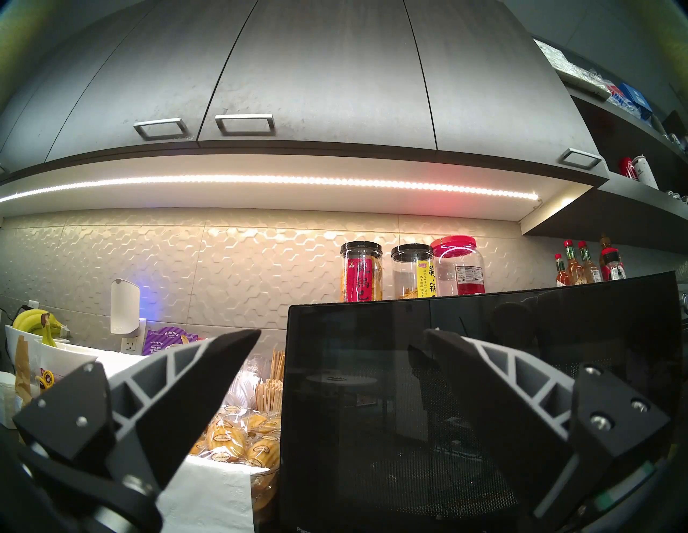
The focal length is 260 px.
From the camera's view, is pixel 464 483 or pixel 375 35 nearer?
pixel 464 483

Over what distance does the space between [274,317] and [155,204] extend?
529 millimetres

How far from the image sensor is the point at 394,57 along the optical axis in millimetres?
554

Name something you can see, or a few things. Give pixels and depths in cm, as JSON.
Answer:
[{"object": "under-cabinet LED strip", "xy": [260, 181], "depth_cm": 63.5}]

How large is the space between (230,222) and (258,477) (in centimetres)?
68.9

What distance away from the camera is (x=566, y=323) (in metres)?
0.20

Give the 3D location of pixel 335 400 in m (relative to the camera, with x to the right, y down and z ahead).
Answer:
(-0.008, 0.149, 0.278)

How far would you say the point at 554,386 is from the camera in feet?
0.20

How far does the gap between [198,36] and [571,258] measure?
116.4 cm

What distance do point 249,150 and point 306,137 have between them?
0.12m

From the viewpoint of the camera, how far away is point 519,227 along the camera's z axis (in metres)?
0.83

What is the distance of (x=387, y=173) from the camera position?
58.4 centimetres

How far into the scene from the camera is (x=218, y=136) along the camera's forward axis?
46.7cm

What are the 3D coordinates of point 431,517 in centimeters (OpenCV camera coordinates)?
(8.5, 24.3, 20.5)

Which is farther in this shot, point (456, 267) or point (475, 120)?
point (456, 267)

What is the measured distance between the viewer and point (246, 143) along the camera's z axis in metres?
0.48

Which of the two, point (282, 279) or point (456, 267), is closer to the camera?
point (456, 267)

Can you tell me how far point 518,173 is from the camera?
21.42 inches
